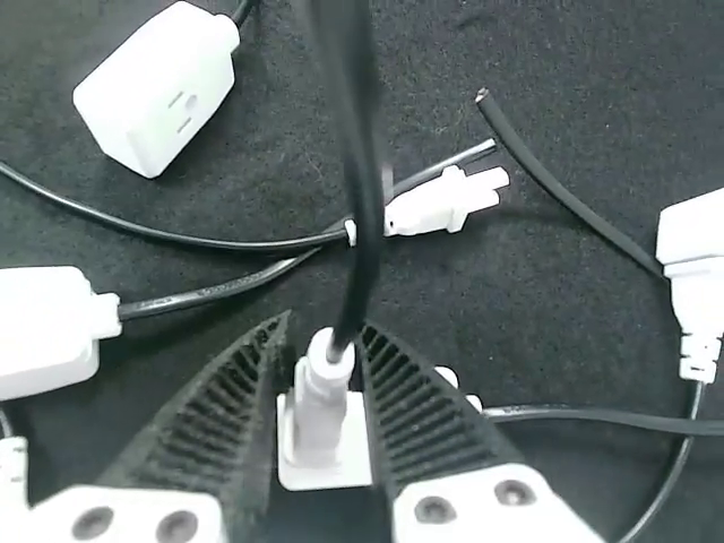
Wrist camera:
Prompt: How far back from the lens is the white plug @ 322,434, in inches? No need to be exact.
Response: about 5in

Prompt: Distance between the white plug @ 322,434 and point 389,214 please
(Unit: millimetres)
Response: about 70mm

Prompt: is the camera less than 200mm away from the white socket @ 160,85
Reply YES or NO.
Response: YES

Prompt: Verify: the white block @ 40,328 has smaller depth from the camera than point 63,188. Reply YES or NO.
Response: YES

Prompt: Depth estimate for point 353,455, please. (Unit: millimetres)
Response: about 133mm

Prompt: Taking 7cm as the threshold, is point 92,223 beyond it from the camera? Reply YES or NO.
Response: YES

